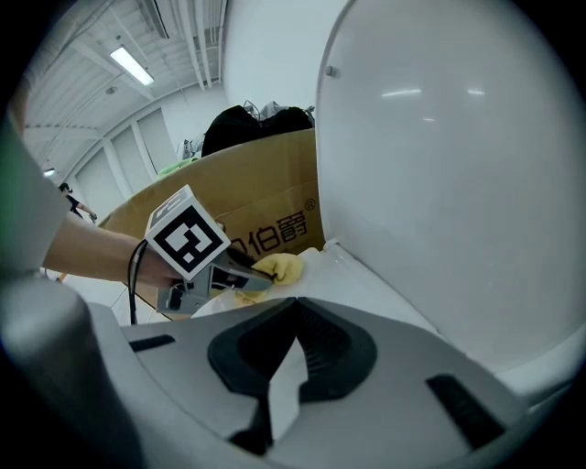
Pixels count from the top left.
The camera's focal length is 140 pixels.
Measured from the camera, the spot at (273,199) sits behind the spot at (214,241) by 0.192 m.
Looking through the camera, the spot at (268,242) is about 0.373 m away.
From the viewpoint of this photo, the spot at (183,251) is 0.115 m away.
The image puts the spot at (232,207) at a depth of 0.288 m.
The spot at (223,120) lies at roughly 0.220 m from the camera.
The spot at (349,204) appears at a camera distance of 0.204 m.
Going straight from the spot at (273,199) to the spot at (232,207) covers 0.098 m.
